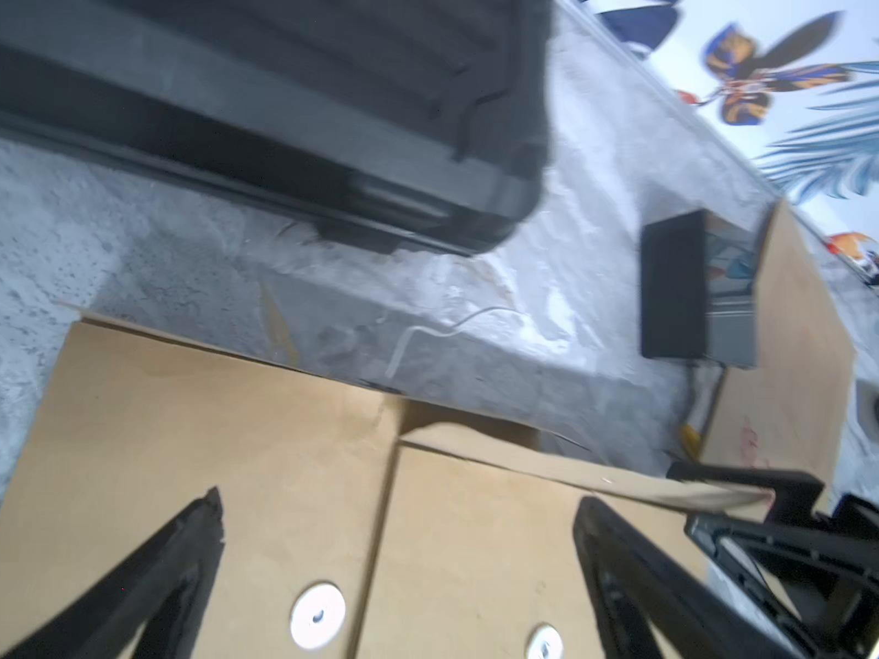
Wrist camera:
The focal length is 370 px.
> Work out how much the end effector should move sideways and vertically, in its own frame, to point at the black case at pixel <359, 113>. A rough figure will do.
You'd move 1 cm left and 9 cm up.
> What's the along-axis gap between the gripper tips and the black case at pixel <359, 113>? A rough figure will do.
That'd be 6 cm.
